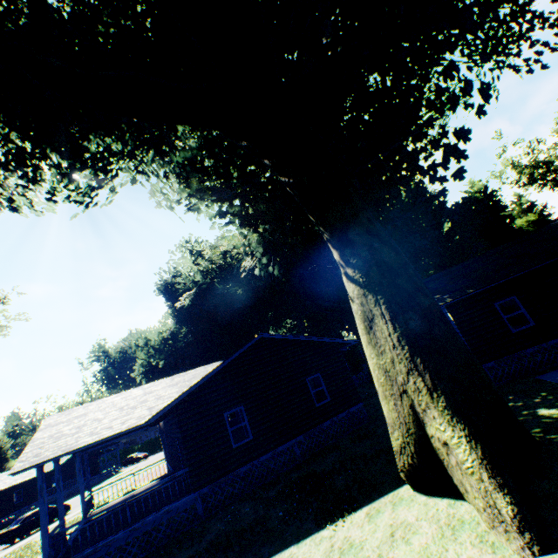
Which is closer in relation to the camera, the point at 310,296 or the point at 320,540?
the point at 320,540

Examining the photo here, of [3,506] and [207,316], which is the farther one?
[3,506]

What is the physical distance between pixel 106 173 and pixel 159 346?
18477mm

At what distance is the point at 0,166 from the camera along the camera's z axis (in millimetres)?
12820

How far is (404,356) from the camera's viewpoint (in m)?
7.59

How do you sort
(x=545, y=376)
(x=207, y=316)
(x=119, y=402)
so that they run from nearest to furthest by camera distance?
(x=545, y=376)
(x=119, y=402)
(x=207, y=316)

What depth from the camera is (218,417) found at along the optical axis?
44.3 feet

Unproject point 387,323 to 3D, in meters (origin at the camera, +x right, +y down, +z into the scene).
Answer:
(3.12, 1.27, 8.02)

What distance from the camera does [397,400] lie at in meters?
7.88

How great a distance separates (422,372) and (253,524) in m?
7.87

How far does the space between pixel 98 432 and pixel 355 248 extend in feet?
41.6

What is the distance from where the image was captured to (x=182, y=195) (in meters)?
18.8

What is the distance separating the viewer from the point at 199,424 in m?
13.1

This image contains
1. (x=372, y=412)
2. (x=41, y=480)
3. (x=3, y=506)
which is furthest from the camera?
(x=3, y=506)

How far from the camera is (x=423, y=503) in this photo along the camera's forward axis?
6988mm

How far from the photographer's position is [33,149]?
15.9 metres

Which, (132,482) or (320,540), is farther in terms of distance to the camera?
(132,482)

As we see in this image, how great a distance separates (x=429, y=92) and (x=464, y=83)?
20.2ft

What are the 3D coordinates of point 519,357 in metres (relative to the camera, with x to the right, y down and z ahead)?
(11.72, 3.81, 13.62)

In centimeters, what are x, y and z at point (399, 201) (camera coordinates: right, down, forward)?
(787, -503, 1819)

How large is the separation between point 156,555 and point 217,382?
21.1ft

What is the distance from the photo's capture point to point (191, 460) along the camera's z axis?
12312mm

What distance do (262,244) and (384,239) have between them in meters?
10.5
